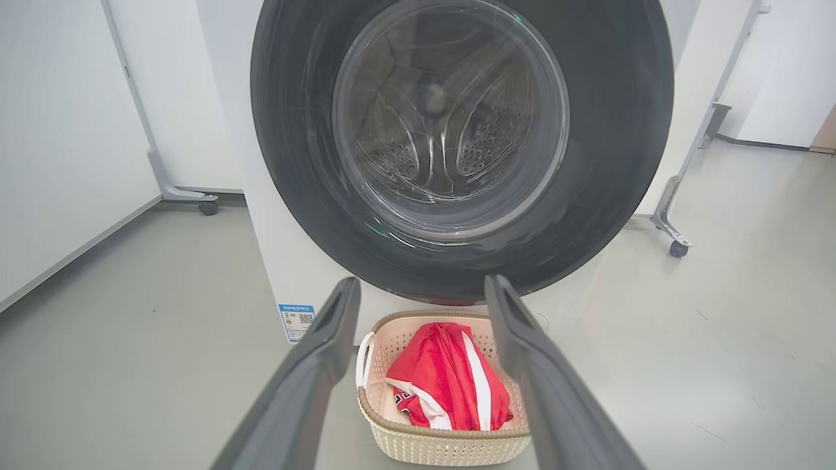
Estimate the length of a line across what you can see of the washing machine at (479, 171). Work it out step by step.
Actual span ≈ 55.4 cm
Edges: (241, 171), (654, 171)
Apparent span = 654 − 241 = 413 px
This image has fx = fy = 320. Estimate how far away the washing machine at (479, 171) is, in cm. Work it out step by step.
Depth = focal length × actual span / apparent span = 320 × 55.4 / 413 = 42.9 cm
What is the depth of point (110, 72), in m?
0.827
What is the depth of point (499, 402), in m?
0.471
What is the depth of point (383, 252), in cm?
50.3
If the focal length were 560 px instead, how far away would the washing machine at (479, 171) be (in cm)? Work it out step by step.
Depth = focal length × actual span / apparent span = 560 × 55.4 / 413 = 75.1 cm
